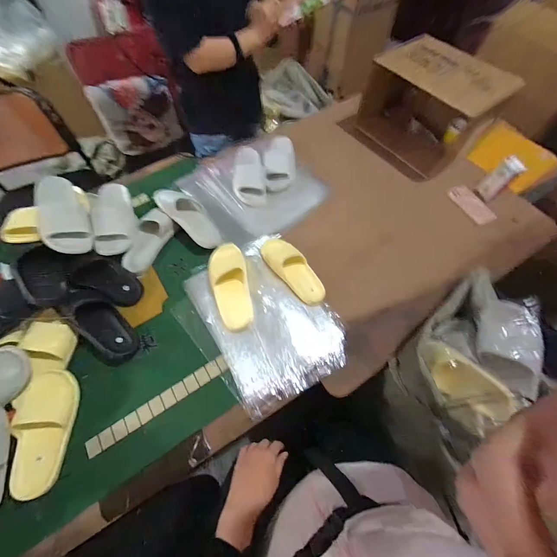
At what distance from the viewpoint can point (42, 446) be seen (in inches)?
22.17

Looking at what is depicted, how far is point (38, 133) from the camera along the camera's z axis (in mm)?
1422

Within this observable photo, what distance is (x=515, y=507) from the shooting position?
0.285ft

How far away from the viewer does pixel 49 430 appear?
0.578m

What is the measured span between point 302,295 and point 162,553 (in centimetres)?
77.0

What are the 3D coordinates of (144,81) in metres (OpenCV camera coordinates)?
(-0.594, -0.872, 1.152)

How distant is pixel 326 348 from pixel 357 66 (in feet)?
5.459

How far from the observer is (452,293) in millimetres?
683

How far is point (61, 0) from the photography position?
147.4 cm

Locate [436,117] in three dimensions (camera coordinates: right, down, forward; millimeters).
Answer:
(545, -554, 896)

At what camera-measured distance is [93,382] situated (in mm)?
636

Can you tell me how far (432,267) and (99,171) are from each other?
6.686 feet

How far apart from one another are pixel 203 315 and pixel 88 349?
29.1 cm

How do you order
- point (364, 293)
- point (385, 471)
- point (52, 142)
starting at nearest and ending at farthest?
1. point (385, 471)
2. point (364, 293)
3. point (52, 142)

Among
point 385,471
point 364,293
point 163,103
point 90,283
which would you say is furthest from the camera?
point 163,103

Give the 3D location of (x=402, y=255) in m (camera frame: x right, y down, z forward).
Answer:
(0.348, -0.065, 0.726)

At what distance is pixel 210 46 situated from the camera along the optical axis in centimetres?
72.7

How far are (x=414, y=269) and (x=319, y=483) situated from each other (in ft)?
1.780

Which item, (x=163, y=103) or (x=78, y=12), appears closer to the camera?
(x=163, y=103)

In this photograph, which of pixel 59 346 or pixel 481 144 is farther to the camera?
pixel 481 144

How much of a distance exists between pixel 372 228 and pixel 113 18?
74.95 inches

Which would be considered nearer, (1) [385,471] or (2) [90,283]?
(1) [385,471]

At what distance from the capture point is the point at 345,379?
0.642 metres
